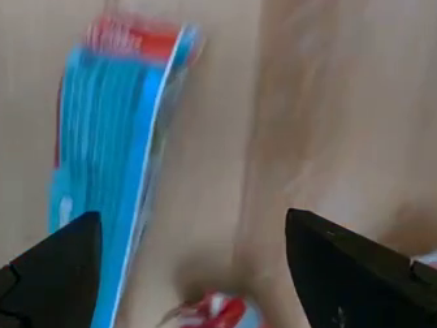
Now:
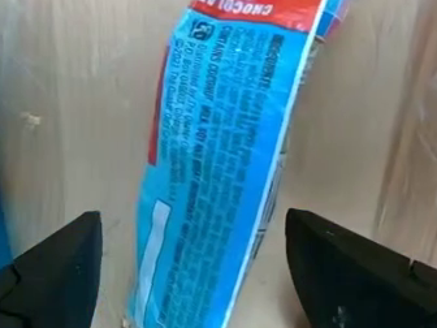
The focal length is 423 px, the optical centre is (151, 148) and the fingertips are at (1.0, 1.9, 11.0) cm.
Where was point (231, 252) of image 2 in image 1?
[120, 233]
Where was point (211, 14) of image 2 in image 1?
[95, 50]
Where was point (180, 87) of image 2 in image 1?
[73, 105]
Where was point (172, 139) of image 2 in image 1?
[70, 146]
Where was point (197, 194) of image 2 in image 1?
[92, 188]
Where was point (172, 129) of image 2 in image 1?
[69, 138]
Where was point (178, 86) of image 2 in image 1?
[72, 104]
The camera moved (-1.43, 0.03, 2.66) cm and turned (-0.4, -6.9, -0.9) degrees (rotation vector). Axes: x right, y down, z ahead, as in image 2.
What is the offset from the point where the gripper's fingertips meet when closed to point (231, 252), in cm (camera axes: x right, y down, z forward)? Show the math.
In image 1: (120, 233)
Lens distortion: small
With the camera's turn undone = (120, 233) rotated by (0.4, 6.9, 0.9) degrees = (170, 230)
Parallax in x = 170 - 231 = -61 px
Pixels from centre = 170 - 151 = 19 px
Depth = (focal length · move right - pixels from centre · move ahead) / parallax = (423 · (-1.43) - 19 · 2.66) / (-61) = (-604.89 - 50.54) / (-61) = -655.43 / (-61) = 10.7 cm
Right of the camera = (x - centre x) · depth / focal length = (231 - 151) · 10.7 / 423 = 2.0 cm
Down from the camera = (y - centre y) · depth / focal length = (252 - 148) · 10.7 / 423 = 2.6 cm
From the fingertips = (right, down, depth) - fingertips = (2.0, 2.6, 10.7) - (1.0, 1.9, 11.0) = (1.0, 0.7, -0.3) cm
Between the fingers? yes
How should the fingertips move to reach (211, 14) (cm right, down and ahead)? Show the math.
In image 1: (95, 50)
Lens distortion: small
With the camera's turn undone = (95, 50) rotated by (0.4, 6.9, 0.9) degrees = (148, 47)
Parallax in x = 148 - 211 = -63 px
Pixels from centre = 148 - 151 = -3 px
Depth = (focal length · move right - pixels from centre · move ahead) / parallax = (423 · (-1.43) - (-3) · 2.66) / (-63) = (-604.89 - (-7.98)) / (-63) = -596.91 / (-63) = 9.5 cm
Right of the camera = (x - centre x) · depth / focal length = (211 - 151) · 9.5 / 423 = 1.3 cm
Down from the camera = (y - centre y) · depth / focal length = (14 - 148) · 9.5 / 423 = -3.0 cm
From the fingertips = (right, down, depth) - fingertips = (1.3, -3.0, 9.5) - (1.0, 1.9, 11.0) = (0.3, -4.9, -1.5) cm
Between the fingers? no
